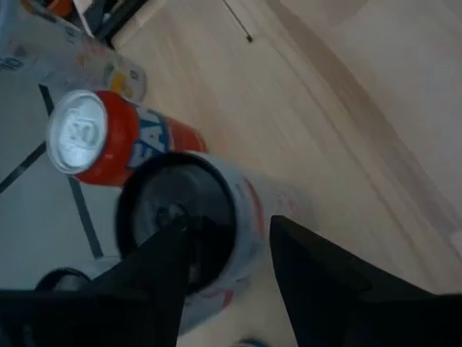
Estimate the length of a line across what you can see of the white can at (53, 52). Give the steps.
True size ≈ 5.1 cm
Opposite edges: (42, 83), (65, 21)
Size in the image = sqrt((65 - 42)^2 + (83 - 21)^2) = 66 px
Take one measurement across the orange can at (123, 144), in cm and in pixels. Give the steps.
True size ≈ 5.7 cm
Opposite edges: (106, 184), (140, 106)
Size in the image = sqrt((140 - 106)^2 + (184 - 106)^2) = 85 px
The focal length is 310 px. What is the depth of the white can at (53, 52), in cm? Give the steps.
Depth = focal length * true size / size in the image = 310 * 5.1 / 66 = 24.0 cm
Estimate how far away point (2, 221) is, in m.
2.19
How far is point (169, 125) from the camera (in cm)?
23.8
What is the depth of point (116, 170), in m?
0.20
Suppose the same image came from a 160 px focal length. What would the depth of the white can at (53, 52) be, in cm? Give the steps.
Depth = focal length * true size / size in the image = 160 * 5.1 / 66 = 12.4 cm
